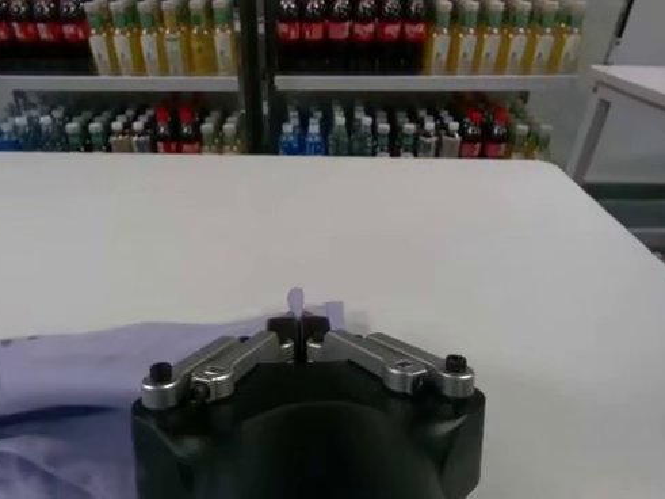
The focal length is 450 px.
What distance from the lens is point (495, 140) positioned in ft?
4.694

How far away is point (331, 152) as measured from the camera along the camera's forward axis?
144.1cm

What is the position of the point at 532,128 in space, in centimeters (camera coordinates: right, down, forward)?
(62.4, -37.8, 143.5)

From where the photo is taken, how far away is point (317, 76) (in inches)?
51.15

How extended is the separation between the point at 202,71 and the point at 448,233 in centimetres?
111.5

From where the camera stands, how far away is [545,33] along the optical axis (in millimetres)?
1292

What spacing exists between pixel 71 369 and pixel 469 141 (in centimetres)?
136.1

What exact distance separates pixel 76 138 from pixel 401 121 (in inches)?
40.92

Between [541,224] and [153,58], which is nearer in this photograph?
[541,224]

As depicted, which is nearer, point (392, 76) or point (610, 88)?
point (610, 88)

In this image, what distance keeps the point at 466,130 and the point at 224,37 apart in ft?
2.549

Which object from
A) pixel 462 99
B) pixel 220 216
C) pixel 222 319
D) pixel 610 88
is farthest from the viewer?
pixel 462 99

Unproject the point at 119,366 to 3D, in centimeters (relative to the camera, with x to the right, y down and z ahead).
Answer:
(-13.9, 7.6, 28.4)

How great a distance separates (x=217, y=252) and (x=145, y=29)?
3.700 ft

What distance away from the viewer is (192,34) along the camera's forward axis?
4.166ft

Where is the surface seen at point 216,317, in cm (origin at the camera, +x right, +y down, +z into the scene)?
(-9.1, 5.3, 34.4)

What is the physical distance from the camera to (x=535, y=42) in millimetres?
1304

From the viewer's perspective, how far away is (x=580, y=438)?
10.70 inches

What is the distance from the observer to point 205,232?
44.9 cm

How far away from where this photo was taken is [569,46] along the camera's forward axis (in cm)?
130.9

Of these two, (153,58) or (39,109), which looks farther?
(39,109)

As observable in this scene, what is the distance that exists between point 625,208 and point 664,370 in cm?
225.1

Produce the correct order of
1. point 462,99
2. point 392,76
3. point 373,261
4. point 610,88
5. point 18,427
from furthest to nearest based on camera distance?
point 462,99 > point 392,76 > point 610,88 > point 373,261 > point 18,427
